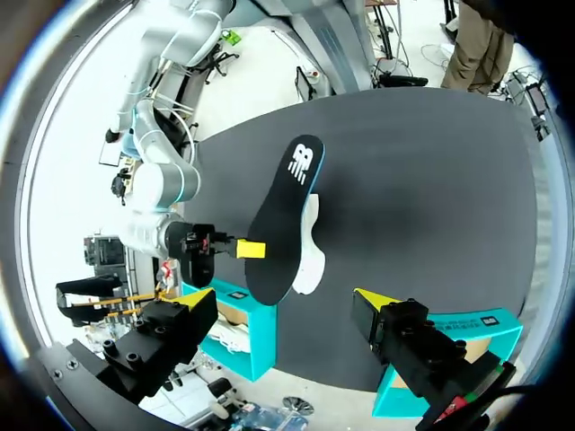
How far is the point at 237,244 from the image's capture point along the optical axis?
260 millimetres

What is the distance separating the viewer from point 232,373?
5.767 ft

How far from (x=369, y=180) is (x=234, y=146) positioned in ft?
1.77

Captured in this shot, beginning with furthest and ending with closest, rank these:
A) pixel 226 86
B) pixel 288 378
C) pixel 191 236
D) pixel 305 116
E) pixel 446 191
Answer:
pixel 226 86, pixel 288 378, pixel 305 116, pixel 446 191, pixel 191 236

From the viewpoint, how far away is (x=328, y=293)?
0.50 m

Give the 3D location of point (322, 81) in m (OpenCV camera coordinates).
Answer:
(0.238, -0.914, 0.989)

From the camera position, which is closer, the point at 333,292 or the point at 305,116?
the point at 333,292

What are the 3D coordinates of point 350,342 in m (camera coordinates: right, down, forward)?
(0.191, 0.360, 0.451)

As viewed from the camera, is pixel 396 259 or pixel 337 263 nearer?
pixel 396 259

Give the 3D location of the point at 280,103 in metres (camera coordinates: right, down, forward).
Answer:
(-0.049, -1.103, 1.558)

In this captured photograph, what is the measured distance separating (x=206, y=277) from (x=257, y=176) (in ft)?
1.41

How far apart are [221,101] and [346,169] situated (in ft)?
7.65

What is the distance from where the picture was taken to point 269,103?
63.81 inches

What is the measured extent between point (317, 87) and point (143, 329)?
1.35m

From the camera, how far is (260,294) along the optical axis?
27.1 centimetres

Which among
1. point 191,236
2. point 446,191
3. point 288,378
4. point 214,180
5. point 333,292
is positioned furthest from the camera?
point 288,378

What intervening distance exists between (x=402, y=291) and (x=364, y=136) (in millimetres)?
430

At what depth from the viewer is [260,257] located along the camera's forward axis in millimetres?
270

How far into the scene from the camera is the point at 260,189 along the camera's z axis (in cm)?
63.6

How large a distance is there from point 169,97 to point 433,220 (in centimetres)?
407.5

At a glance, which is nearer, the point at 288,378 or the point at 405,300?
the point at 405,300

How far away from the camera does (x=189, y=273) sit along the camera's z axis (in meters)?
0.27

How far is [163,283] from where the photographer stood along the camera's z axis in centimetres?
183.2
